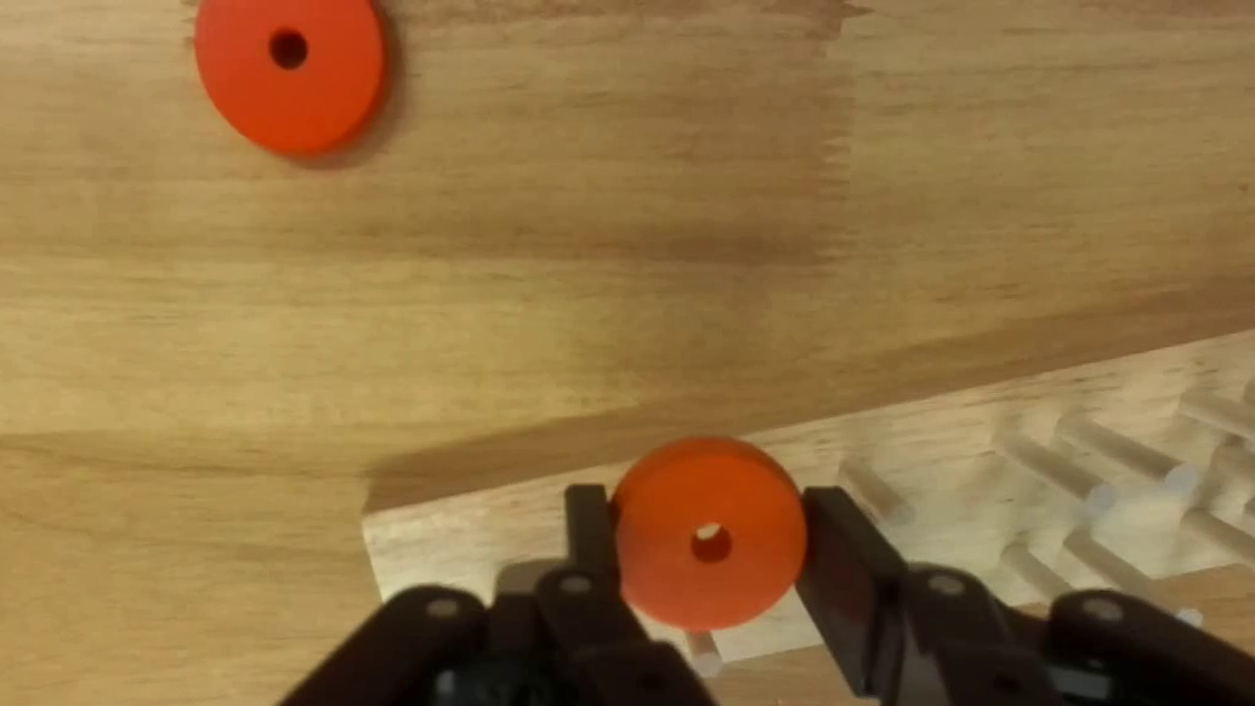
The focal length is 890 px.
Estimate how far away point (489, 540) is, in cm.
19.5
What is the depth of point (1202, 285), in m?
0.19
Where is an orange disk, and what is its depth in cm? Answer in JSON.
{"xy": [709, 581], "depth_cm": 15.9}
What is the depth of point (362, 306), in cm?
19.1
